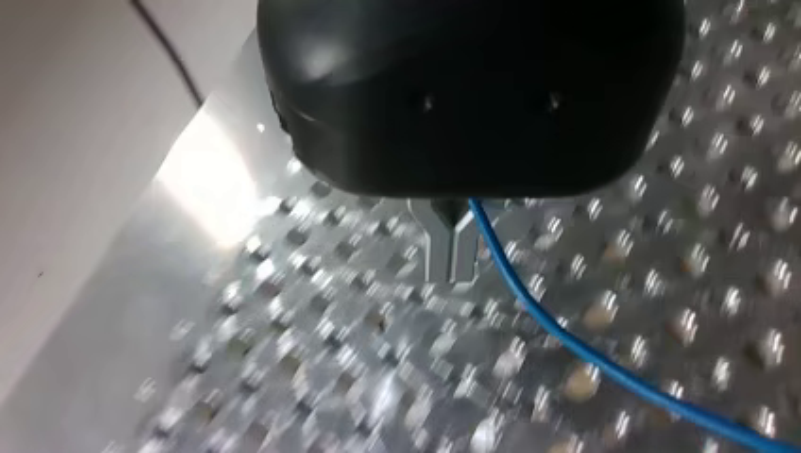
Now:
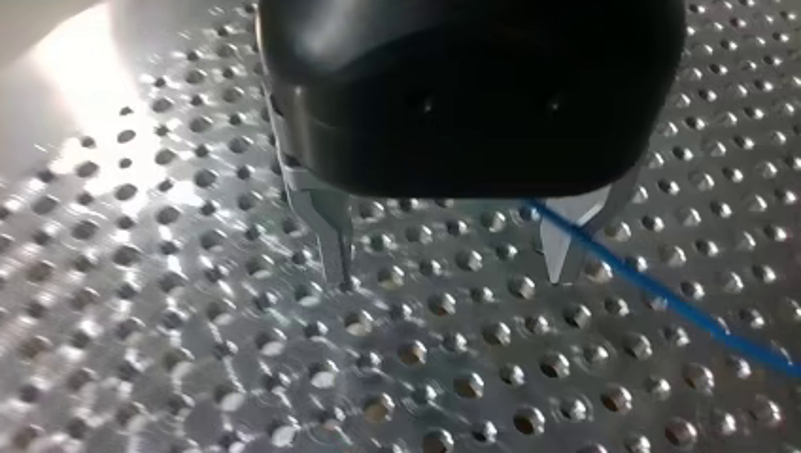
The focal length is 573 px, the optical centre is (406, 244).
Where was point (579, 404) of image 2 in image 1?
out of view
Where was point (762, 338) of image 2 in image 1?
out of view
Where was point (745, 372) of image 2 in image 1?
out of view
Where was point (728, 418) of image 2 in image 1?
out of view
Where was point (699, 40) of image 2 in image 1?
out of view
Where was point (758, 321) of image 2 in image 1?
out of view
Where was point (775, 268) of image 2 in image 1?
out of view
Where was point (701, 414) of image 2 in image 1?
out of view
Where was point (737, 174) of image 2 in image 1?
out of view
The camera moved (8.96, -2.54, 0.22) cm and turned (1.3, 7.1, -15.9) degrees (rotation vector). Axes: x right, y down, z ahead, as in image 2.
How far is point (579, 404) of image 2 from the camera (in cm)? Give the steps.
In image 1: out of view, so can't triangulate
Estimated depth ≈ 17.5 cm
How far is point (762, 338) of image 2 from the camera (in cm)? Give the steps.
In image 1: out of view, so can't triangulate
Estimated depth ≈ 18.8 cm
